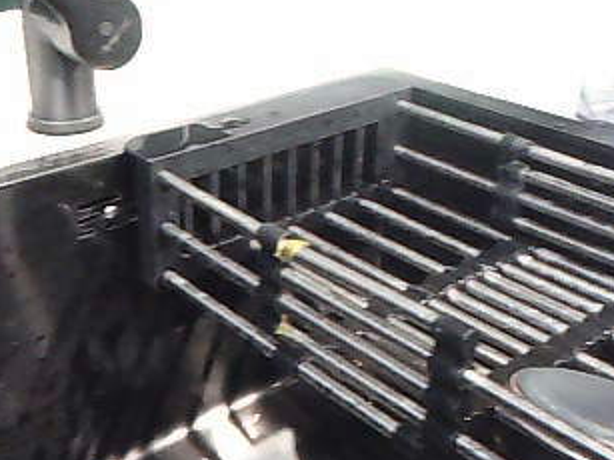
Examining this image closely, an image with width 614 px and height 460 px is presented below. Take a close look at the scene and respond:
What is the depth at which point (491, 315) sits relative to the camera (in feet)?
1.60

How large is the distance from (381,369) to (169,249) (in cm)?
16.8

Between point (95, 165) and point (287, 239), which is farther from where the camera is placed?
point (95, 165)

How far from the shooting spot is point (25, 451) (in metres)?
0.53

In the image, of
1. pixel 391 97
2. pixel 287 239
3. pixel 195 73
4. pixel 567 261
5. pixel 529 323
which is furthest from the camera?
pixel 195 73

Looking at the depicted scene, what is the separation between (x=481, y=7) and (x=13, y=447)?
0.58 meters

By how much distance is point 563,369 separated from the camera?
42.0 centimetres

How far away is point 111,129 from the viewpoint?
1.805 feet

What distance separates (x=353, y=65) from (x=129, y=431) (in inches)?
12.15

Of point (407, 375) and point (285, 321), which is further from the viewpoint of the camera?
point (285, 321)

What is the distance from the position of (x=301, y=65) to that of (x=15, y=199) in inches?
11.00

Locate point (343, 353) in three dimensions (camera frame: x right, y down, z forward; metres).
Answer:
(0.017, 0.058, 0.432)

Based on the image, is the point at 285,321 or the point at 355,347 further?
the point at 285,321

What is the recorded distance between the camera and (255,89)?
627mm

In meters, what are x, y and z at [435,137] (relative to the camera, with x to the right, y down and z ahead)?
(0.084, -0.061, 0.600)

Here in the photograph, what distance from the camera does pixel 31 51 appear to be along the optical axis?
0.52 meters

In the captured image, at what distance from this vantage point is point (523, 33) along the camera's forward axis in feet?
2.53

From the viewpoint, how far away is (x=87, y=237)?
1.659 feet

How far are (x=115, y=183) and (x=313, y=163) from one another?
133mm

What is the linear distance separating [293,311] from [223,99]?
0.22m

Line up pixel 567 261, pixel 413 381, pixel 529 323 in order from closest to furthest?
pixel 413 381, pixel 529 323, pixel 567 261

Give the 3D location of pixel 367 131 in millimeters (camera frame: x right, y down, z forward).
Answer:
(40, -66, 600)

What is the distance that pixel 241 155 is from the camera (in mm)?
531
